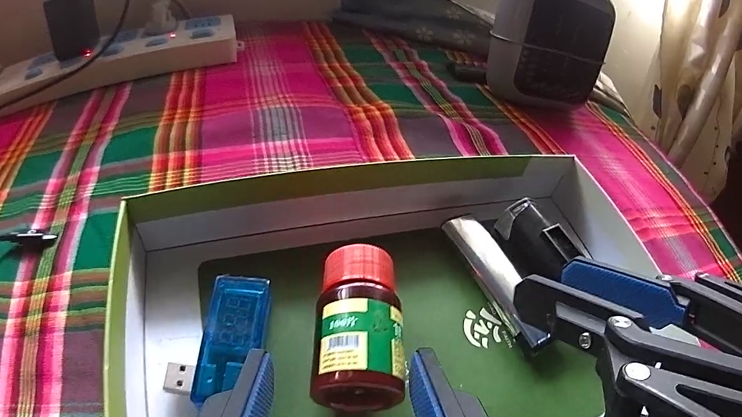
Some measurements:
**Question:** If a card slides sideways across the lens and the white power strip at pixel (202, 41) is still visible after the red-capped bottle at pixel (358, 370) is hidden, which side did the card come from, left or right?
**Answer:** right

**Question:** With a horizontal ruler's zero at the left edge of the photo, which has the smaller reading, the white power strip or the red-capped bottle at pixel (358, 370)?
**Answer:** the white power strip

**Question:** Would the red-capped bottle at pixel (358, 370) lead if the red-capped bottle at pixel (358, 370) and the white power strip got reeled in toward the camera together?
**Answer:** yes

